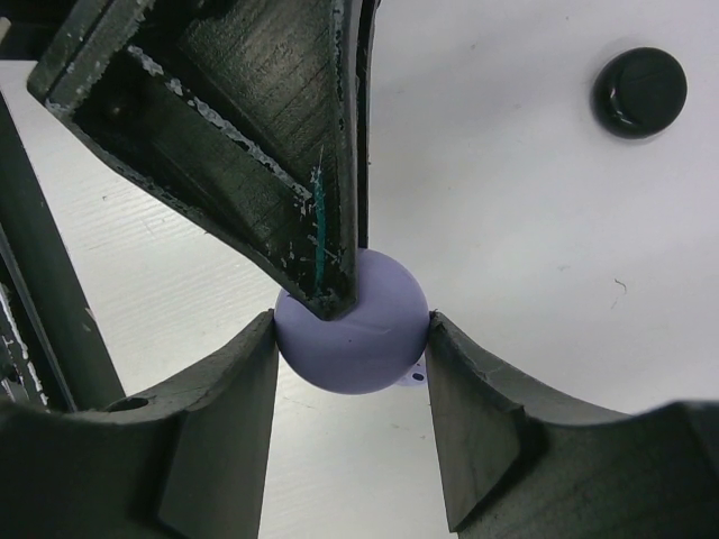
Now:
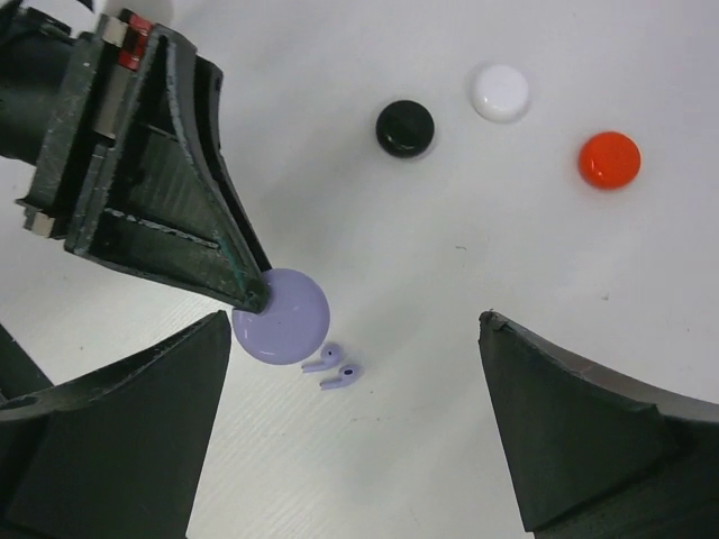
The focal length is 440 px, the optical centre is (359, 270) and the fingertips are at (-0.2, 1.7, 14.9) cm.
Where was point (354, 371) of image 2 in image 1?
[424, 378]
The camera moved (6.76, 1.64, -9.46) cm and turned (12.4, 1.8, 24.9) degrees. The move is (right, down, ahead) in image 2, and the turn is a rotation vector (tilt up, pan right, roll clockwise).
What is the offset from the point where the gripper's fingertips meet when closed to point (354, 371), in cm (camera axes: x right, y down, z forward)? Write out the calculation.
In image 1: (424, 378)
Lens distortion: small
With the camera's turn undone = (424, 378) rotated by (-12.4, -1.8, -24.9) degrees = (478, 444)
Disparity in x = 478 − 354 = 124 px
Pixels from centre = 478 − 359 = 119 px
Depth = (focal length × move right − pixels from centre × move ahead) / disparity = (440 × 6.76 − 119 × (-9.46)) / 124 = (2974.4 − (-1125.74)) / 124 = 4100.14 / 124 = 33.1 cm
Right of the camera = (x − centre x) × depth / focal length = (354 − 359) × 33.1 / 440 = -0.4 cm
Down from the camera = (y − centre y) × depth / focal length = (371 − 270) × 33.1 / 440 = 7.6 cm
Offset = (right, down, depth) − fingertips = (-0.4, 7.6, 33.1) − (-0.2, 1.7, 14.9) = (-0.2, 5.9, 18.2) cm
Between the fingers? no
